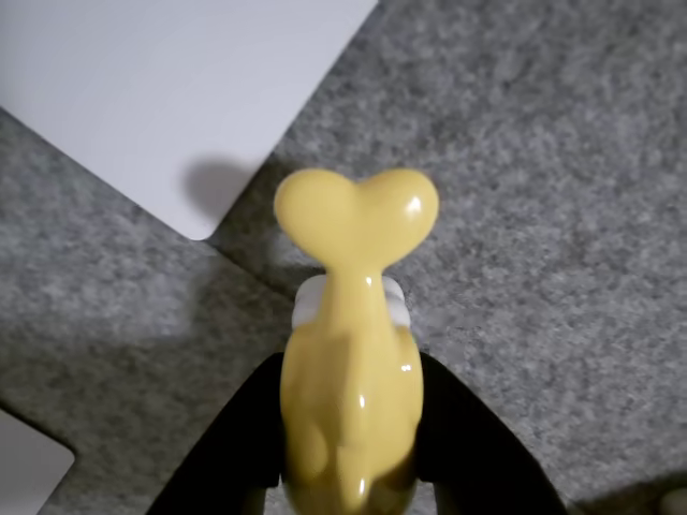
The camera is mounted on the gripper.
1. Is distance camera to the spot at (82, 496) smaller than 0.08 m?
No.
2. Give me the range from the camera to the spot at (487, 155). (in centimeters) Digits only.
11
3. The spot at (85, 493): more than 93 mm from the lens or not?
Yes.
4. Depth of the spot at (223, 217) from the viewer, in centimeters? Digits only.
12
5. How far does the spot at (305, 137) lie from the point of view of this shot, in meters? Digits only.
0.11
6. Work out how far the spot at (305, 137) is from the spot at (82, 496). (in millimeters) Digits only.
241
